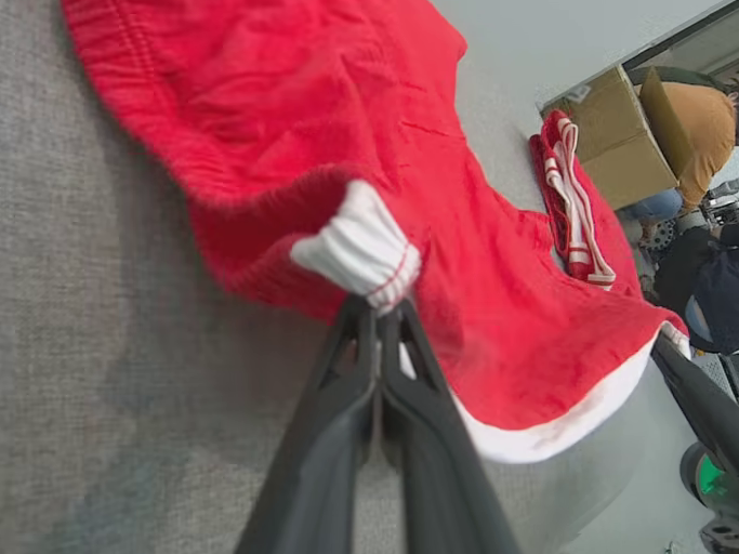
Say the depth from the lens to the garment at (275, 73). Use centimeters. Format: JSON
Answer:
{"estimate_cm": 14.6}
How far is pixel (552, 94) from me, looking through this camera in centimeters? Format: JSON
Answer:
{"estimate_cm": 117.9}
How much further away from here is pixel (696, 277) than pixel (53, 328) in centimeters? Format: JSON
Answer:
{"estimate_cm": 201.1}
